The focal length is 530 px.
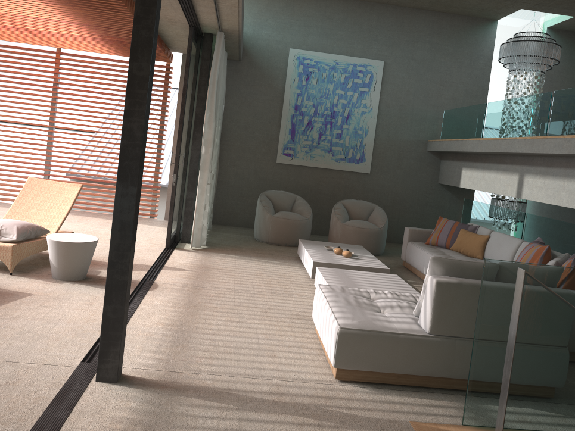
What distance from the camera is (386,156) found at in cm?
960

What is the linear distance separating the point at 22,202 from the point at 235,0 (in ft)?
10.7

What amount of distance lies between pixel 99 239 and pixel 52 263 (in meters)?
2.13

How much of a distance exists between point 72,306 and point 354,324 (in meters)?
2.36

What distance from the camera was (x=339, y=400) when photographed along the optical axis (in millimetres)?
3263

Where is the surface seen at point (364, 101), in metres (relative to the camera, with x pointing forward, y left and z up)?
(9.40, -1.39, 2.06)

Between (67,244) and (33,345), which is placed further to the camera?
(67,244)

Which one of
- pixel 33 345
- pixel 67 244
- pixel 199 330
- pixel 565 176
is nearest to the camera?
pixel 33 345

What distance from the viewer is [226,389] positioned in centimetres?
323

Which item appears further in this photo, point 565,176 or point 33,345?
point 565,176

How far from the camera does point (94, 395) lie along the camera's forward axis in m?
2.96

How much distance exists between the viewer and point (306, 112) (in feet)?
30.6

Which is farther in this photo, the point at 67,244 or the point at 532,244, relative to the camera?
the point at 532,244

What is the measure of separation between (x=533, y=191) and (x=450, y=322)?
12.6 ft

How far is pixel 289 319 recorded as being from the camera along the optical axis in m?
4.68

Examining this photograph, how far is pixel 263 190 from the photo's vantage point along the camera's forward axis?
9479mm

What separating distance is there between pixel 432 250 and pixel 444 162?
323cm

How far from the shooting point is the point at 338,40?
30.3 ft

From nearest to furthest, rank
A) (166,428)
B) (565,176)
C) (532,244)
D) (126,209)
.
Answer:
1. (166,428)
2. (126,209)
3. (532,244)
4. (565,176)

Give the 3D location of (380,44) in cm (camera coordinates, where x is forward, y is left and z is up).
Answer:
(932, -168, 309)

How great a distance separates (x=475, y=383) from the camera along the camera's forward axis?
123 inches

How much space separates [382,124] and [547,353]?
269 inches

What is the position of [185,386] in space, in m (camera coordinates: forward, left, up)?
(3.20, 0.61, -1.01)
